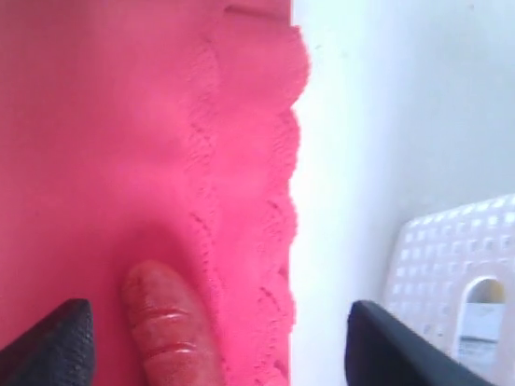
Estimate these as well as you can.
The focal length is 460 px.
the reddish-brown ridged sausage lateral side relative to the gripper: Left
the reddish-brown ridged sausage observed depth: 16.3 cm
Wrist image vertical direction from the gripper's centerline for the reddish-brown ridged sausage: Down
